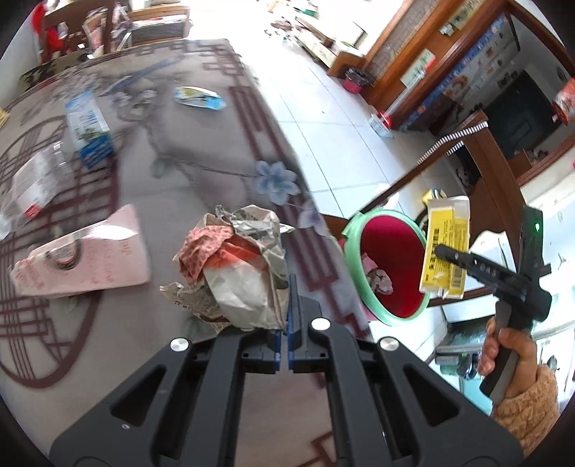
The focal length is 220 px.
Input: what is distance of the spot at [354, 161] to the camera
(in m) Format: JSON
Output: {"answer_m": 1.53}
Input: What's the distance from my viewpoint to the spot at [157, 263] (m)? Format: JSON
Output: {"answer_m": 0.19}
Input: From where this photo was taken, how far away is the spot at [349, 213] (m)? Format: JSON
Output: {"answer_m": 1.31}
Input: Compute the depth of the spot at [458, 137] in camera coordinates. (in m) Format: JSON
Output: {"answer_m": 0.39}
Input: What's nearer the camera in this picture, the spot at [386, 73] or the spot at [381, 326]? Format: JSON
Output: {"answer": "spot at [381, 326]"}
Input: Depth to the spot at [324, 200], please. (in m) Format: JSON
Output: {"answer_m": 1.28}
